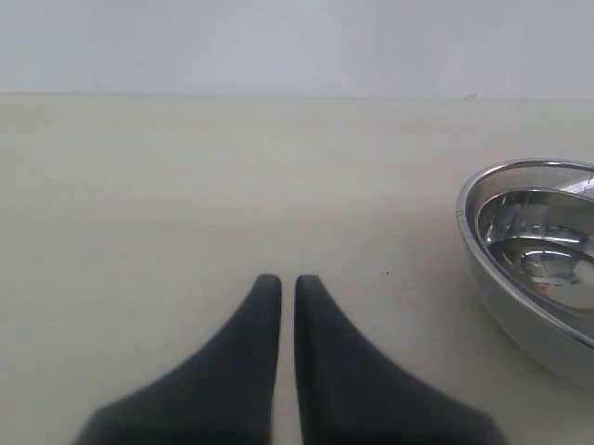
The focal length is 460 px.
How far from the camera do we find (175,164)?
51.4 cm

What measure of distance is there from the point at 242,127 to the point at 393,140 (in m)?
0.196

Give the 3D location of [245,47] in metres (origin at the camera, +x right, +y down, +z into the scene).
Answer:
(-0.070, -0.217, 0.644)

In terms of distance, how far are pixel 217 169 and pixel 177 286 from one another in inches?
7.18

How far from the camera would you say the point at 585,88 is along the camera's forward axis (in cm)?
70.3

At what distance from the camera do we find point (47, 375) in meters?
0.293

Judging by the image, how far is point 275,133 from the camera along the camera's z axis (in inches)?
23.27

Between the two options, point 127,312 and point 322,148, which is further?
point 322,148

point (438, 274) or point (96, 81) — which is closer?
point (438, 274)

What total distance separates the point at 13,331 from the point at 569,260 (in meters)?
0.412

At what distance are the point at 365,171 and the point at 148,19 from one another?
35.9 centimetres

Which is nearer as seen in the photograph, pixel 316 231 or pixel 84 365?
pixel 84 365

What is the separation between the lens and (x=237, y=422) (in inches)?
2.07

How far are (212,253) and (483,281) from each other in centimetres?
21.7

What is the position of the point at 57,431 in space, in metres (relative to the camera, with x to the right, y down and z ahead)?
(-0.136, 0.132, 0.264)

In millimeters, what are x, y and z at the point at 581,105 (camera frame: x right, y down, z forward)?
(436, -147, 703)

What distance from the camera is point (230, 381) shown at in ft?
0.217

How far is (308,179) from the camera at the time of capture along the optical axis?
49.9 cm

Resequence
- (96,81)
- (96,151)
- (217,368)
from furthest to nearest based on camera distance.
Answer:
1. (96,81)
2. (96,151)
3. (217,368)

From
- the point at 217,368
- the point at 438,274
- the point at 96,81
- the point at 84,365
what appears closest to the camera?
the point at 217,368

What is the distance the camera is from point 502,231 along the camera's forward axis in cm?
35.9

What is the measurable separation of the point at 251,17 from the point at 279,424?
20.34 inches

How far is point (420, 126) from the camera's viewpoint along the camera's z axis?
2.043ft
